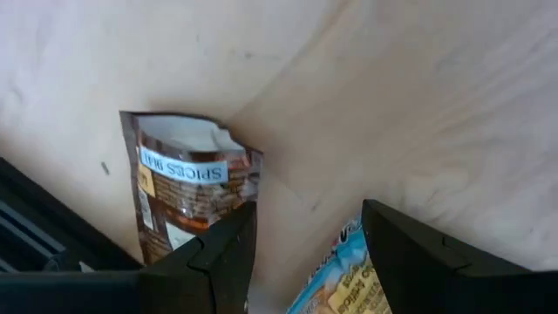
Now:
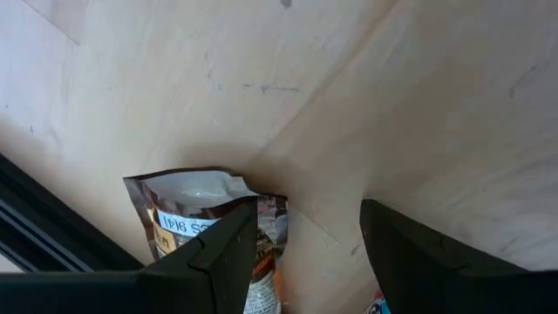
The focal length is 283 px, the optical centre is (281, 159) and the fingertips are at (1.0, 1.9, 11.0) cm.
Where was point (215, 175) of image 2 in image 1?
[205, 124]
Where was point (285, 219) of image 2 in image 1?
[258, 175]
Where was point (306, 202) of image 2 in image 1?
[276, 160]
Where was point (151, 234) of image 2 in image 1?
[135, 172]
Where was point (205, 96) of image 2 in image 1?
[192, 58]
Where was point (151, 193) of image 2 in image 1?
[141, 130]
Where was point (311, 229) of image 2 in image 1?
[280, 187]
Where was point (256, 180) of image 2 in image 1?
[238, 134]
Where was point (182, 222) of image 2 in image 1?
[160, 161]
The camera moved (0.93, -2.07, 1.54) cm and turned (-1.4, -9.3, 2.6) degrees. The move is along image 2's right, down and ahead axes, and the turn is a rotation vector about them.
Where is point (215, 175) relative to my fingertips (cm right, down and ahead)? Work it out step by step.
Match in image 1: (205, 124)
Lens distortion: small
Corrected for the turn = (205, 124) rotated by (1.4, 9.3, -2.6) degrees = (251, 120)
Parallax in y = 120 - 175 = -55 px
Pixels from centre = 120 - 159 = -39 px
Depth = (focal length * move down - pixels from centre * move ahead) / parallax = (283 * (-2.07) - (-39) * 1.54) / (-55) = (-585.81 - (-60.06)) / (-55) = -525.75 / (-55) = 9.6 cm
Right of the camera = (x - centre x) * depth / focal length = (215 - 281) * 9.6 / 283 = -2.2 cm
Down from the camera = (y - centre y) * depth / focal length = (175 - 159) * 9.6 / 283 = 0.5 cm
Offset = (right, down, depth) - fingertips = (-2.2, 0.5, 9.6) - (1.0, 1.9, 11.0) = (-3.2, -1.4, -1.4) cm
Between the fingers? maybe
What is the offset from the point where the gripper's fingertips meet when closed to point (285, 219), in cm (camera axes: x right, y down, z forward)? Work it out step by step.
Match in image 1: (258, 175)
Lens distortion: small
Corrected for the turn = (258, 175) rotated by (1.4, 9.3, -2.6) degrees = (305, 168)
Parallax in y = 168 - 219 = -51 px
Pixels from centre = 168 - 159 = 9 px
Depth = (focal length * move down - pixels from centre * move ahead) / parallax = (283 * (-2.07) - 9 * 1.54) / (-51) = (-585.81 - 13.86) / (-51) = -599.67 / (-51) = 11.8 cm
Right of the camera = (x - centre x) * depth / focal length = (285 - 281) * 11.8 / 283 = 0.2 cm
Down from the camera = (y - centre y) * depth / focal length = (219 - 159) * 11.8 / 283 = 2.5 cm
Offset = (right, down, depth) - fingertips = (0.2, 2.5, 11.8) - (1.0, 1.9, 11.0) = (-0.8, 0.6, 0.8) cm
Between the fingers? maybe
